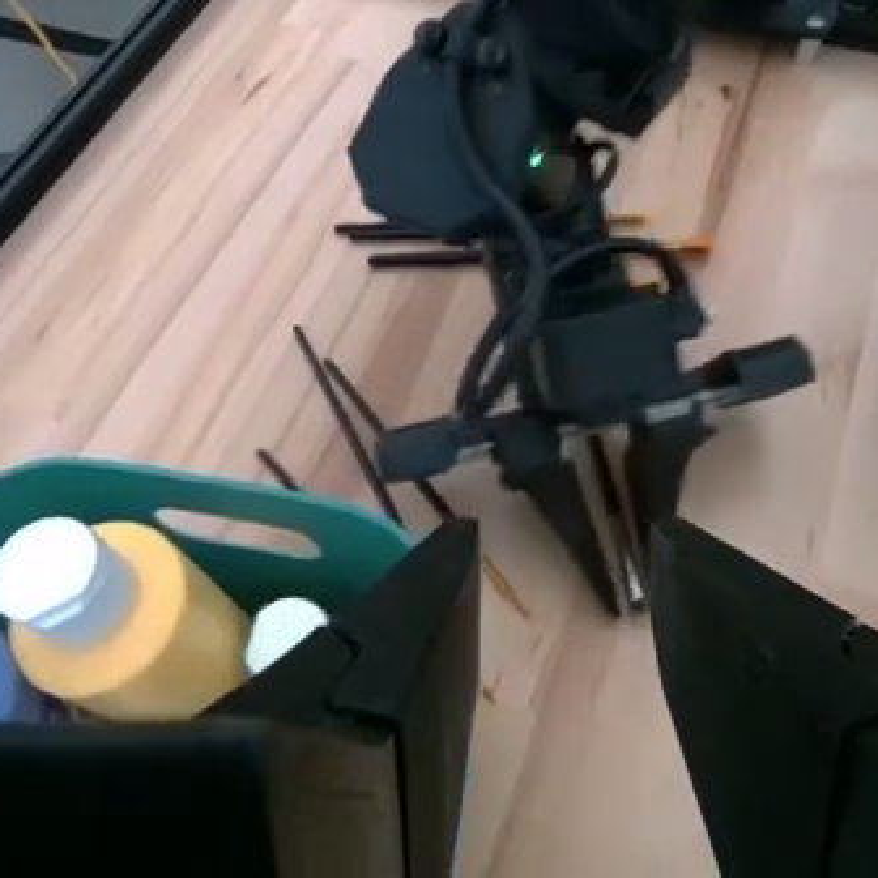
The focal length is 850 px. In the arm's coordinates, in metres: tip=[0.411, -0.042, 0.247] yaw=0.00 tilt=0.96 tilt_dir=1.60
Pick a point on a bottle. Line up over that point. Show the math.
Bottle: at (126, 631)
Going straight down, the gripper lands at: (549, 853)
Gap right in the image ≈ -0.112 m
Gap up in the image ≈ 0.034 m
Image right, in the arm's axes = (cos(yaw), sin(yaw)) = (cos(0.00), sin(0.00)) = (1.000, 0.000)
Image up, in the arm's axes = (-sin(yaw), cos(yaw)) = (0.000, 1.000)
Move = gap right × image right + gap up × image up = -0.112 × (1.000, 0.000) + 0.034 × (0.000, 1.000) = (-0.112, 0.034) m
New position = tip + move = (0.411, -0.042) + (-0.112, 0.034) = (0.299, -0.008) m
Distance to move = √((-0.112)² + 0.034²) = 0.117 m
Already lined up (within 0.02 m)? 0.117 ≥ 0.02, so no
